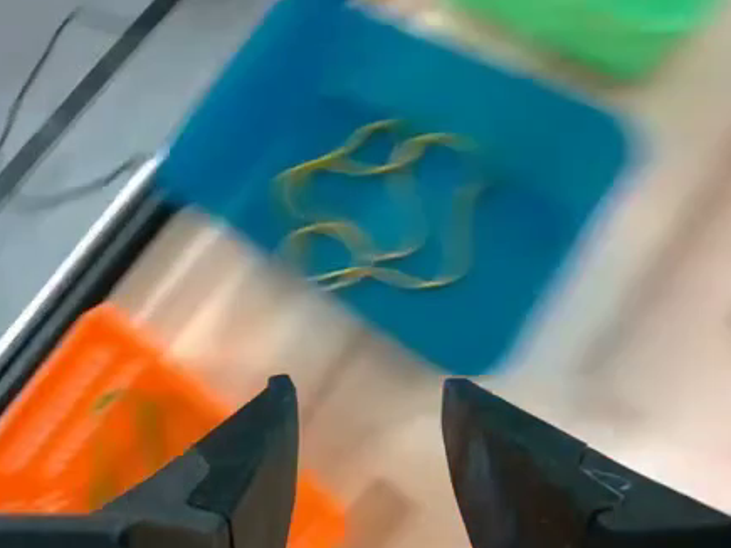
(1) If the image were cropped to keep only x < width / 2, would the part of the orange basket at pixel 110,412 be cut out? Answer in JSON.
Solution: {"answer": "no"}
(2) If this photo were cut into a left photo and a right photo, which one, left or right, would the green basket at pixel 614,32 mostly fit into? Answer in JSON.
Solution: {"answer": "right"}
